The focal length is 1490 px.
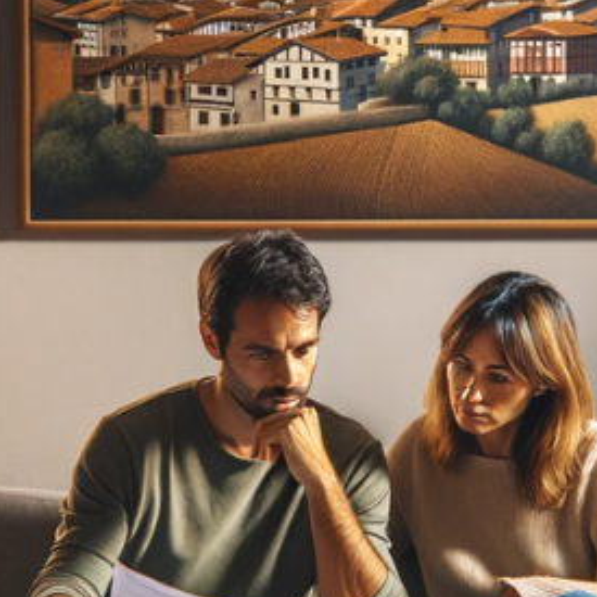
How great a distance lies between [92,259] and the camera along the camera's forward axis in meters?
2.83

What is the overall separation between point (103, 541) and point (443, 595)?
21.6 inches

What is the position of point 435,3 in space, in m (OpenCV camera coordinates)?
(0.26, -0.55, 2.82)

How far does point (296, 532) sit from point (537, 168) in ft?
3.17

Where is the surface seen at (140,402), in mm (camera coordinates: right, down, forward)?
(-239, 158, 2261)

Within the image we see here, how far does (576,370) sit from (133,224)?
94 cm

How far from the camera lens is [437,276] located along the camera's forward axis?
282 cm

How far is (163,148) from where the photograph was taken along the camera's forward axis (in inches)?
111

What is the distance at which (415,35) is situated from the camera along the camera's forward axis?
2.82 meters

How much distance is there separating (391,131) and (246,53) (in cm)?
31

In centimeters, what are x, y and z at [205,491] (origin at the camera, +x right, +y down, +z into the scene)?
(-14, 28, 220)

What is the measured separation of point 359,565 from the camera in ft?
6.79

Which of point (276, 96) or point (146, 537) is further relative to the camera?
point (276, 96)

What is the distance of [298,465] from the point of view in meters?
2.12

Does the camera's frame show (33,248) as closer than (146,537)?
No

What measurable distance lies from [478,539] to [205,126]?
0.99 m

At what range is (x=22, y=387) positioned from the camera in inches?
111

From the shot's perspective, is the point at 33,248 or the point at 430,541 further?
the point at 33,248

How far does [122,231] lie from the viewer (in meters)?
2.83

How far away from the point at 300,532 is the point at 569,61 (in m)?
1.13

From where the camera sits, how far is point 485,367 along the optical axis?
227 centimetres
